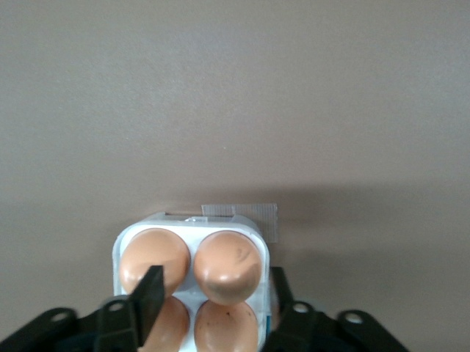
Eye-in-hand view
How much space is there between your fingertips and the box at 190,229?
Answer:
0.038 m
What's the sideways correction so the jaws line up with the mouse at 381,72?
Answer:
No mouse in view, so I can't say.
